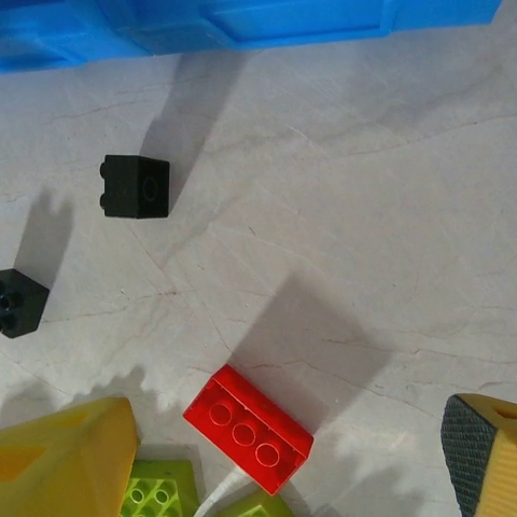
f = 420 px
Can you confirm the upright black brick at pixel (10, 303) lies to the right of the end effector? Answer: no
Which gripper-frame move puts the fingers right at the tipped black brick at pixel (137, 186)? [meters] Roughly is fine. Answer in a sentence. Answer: The tipped black brick at pixel (137, 186) is 0.07 metres to the left, 0.01 metres up and 0.14 metres forward.
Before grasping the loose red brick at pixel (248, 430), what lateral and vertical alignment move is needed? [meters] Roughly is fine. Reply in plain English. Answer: 0.02 metres to the left and 0.11 metres down to line up with the loose red brick at pixel (248, 430).
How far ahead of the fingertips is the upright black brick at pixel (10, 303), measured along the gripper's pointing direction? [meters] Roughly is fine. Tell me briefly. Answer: Around 0.14 metres forward.
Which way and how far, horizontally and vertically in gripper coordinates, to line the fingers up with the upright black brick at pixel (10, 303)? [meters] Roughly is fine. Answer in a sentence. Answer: The alignment correction needed for the upright black brick at pixel (10, 303) in gripper coordinates is 0.16 metres to the left and 0.06 metres down.
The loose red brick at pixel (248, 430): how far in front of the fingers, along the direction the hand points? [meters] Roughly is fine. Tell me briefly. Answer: About 0.09 metres.
